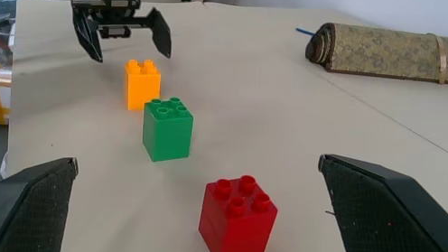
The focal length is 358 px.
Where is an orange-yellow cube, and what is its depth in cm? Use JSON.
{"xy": [143, 84], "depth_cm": 34.8}
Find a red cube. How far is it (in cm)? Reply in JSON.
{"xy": [237, 219], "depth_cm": 19.0}
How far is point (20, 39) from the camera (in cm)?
50.0
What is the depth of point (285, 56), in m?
0.57
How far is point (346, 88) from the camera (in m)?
0.47
